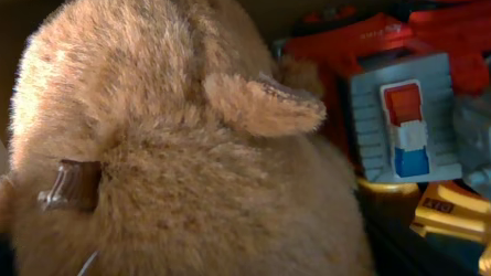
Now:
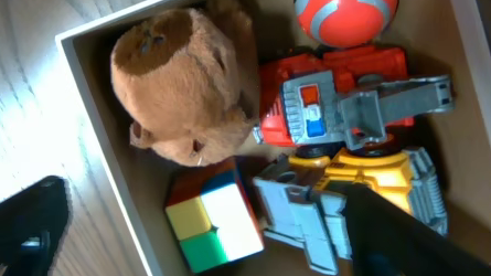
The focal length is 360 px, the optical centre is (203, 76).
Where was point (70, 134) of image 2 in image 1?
hidden
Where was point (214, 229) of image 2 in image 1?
out of view
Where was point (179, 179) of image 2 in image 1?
hidden
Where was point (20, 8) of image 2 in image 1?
out of view
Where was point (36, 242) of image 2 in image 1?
on the gripper
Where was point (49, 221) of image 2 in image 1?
on the gripper
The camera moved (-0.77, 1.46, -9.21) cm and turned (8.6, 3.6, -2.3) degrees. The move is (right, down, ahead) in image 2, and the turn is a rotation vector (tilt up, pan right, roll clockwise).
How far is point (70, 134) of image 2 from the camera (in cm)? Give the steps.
Same point in image 1: hidden, so can't triangulate
Estimated depth ≈ 28.1 cm
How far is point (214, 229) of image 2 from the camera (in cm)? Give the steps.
Same point in image 1: out of view, so can't triangulate
Estimated depth ≈ 22.8 cm
